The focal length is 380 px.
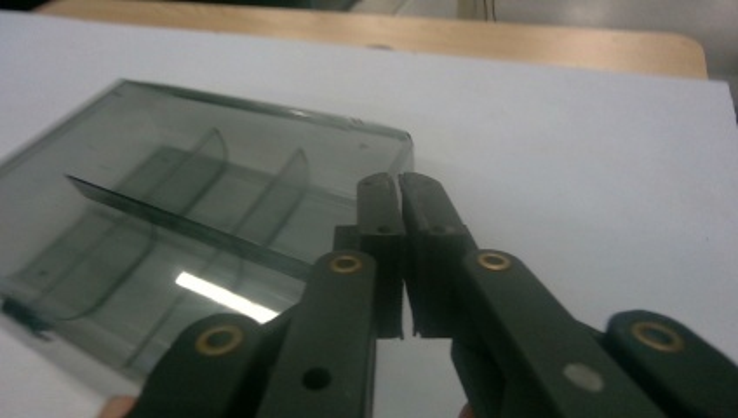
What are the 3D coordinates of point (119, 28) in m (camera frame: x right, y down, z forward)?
(-0.273, -0.197, 0.411)

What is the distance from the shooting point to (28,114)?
0.310 meters

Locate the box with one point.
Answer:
[199, 216]

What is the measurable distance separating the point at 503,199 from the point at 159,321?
0.167 meters

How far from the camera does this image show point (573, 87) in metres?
0.240

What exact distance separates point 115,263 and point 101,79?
0.810 feet

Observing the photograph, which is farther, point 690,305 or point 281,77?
point 281,77

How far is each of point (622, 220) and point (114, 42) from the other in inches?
18.46

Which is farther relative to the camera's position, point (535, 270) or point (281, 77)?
point (281, 77)

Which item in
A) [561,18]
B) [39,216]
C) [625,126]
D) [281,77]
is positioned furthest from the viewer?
[561,18]

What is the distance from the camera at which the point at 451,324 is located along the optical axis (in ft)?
0.247

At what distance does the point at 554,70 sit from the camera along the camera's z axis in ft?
0.835

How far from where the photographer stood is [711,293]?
5.76 inches

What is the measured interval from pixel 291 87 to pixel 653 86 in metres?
0.240

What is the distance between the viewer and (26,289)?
0.179m

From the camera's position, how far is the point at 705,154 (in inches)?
7.54

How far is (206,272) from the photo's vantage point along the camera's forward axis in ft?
0.542

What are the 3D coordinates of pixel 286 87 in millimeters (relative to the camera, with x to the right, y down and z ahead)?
(-62, -92, 287)
